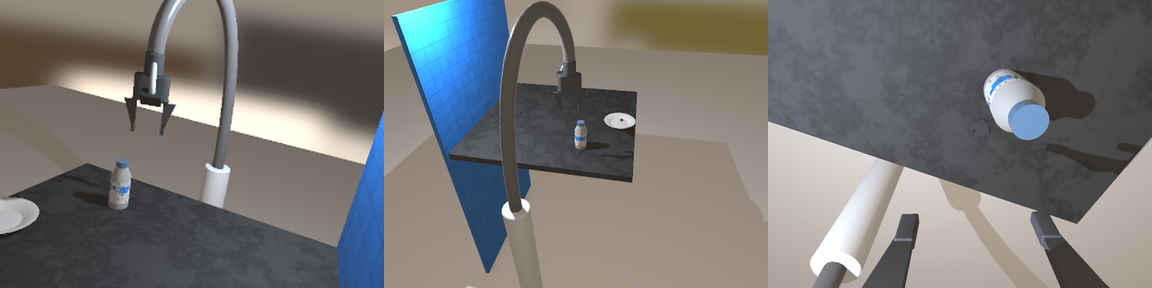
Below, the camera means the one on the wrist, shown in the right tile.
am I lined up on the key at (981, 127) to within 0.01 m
no
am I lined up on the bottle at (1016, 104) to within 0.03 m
no
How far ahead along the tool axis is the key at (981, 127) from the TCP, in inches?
7.4 in
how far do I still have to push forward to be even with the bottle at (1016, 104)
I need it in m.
0.080 m
